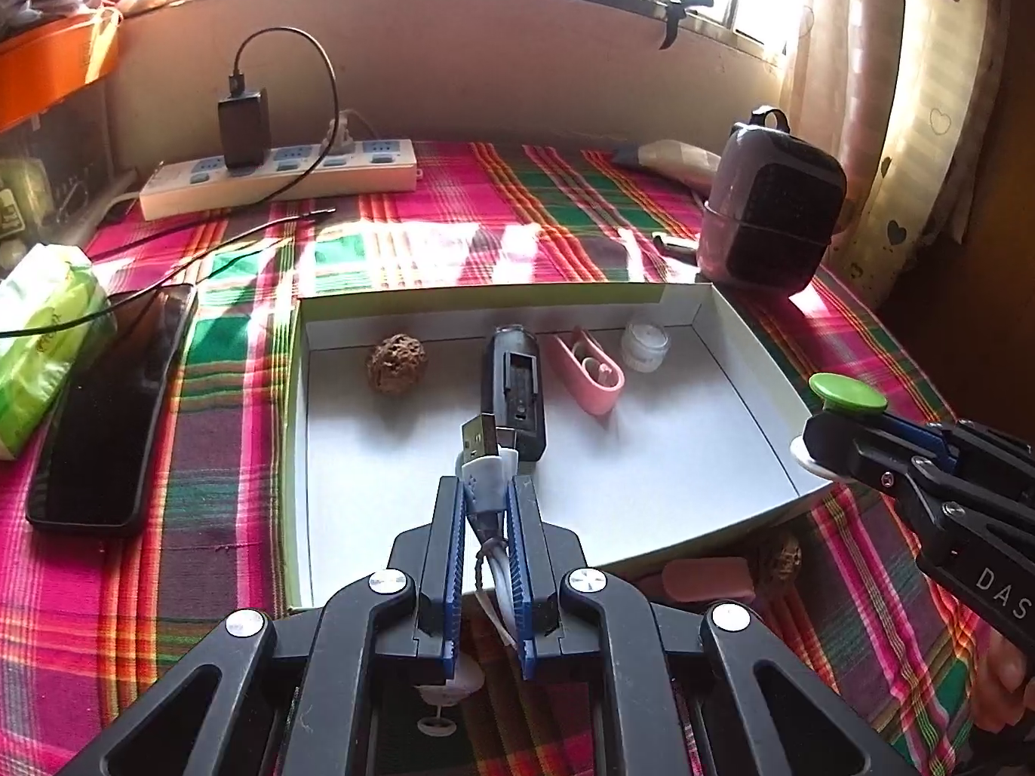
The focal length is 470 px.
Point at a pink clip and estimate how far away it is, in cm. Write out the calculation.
Pixel: (581, 364)
Opposite edges: (564, 383), (606, 354)
Apparent size = sqrt((606 - 564)**2 + (383 - 354)**2) = 51 px
True size ~ 2.6 cm
Distance from the camera = focal length * true size / apparent size = 470 * 2.6 / 51 = 24.0 cm
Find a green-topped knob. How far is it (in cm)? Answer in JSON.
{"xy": [837, 391], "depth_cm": 12.6}
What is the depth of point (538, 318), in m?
0.252
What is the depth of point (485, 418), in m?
0.132
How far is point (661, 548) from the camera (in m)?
0.140
